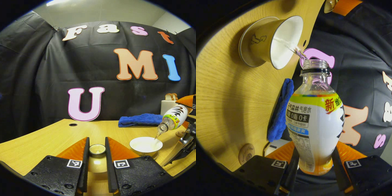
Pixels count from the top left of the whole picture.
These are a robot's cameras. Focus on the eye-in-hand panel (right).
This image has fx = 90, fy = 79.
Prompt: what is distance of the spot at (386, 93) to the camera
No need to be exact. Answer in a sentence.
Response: From the viewpoint of this photo, the spot at (386, 93) is 587 mm away.

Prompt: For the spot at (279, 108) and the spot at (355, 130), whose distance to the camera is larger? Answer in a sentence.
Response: For the spot at (279, 108) versus the spot at (355, 130), the deeper object is the spot at (355, 130).

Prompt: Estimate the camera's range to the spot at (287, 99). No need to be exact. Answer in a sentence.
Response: In camera coordinates, the spot at (287, 99) has a depth of 405 mm.

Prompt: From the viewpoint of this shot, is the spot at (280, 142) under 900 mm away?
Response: yes

